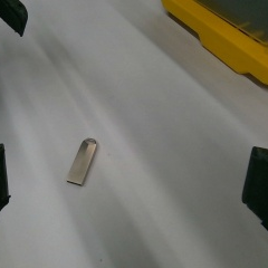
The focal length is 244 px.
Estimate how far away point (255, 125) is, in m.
0.189
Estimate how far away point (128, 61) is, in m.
0.246
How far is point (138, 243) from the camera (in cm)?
15.3
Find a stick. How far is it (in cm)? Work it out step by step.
Location: (82, 161)
Edges: (73, 183), (92, 139)
Span in the image = sqrt((92 - 73)^2 + (183 - 139)^2) = 48 px
Real span ≈ 3.9 cm
Distance = focal length * real span / span in the image = 244 * 3.9 / 48 = 19.8 cm
